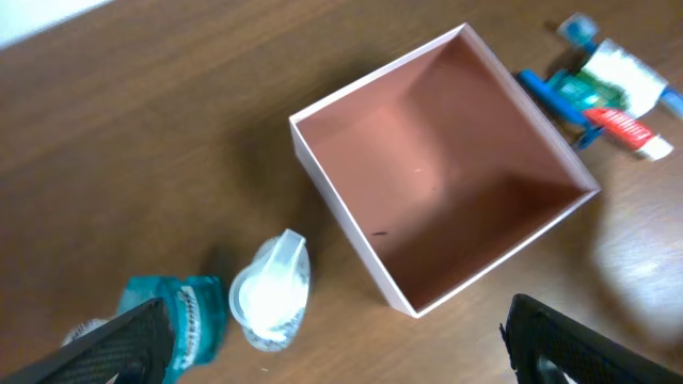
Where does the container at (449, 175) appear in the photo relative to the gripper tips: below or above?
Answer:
Above
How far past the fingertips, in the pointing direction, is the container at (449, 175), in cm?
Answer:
Around 28.3 centimetres
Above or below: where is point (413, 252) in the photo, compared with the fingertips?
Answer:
Above
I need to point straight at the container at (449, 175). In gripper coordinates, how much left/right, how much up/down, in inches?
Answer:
4.7 inches right and 3.1 inches down
